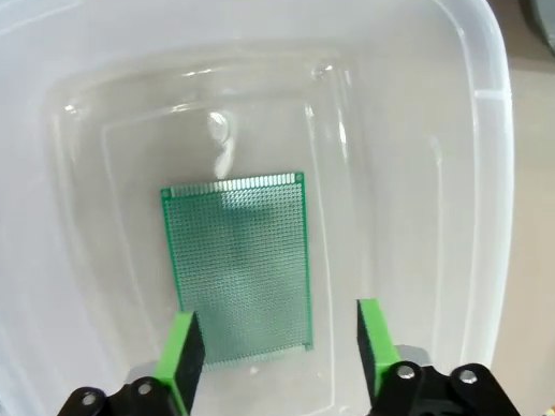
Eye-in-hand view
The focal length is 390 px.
From the camera, the surface at 269,247 is more distant than the surface at 6,364 by 11.1 cm.
Looking at the surface at 81,4 and the surface at 217,276, the one further back is the surface at 217,276.
The estimated depth of the surface at 457,169 from the camera is 16.2 cm.
The distance of the surface at 307,146 from the surface at 6,364 is about 18.6 cm.
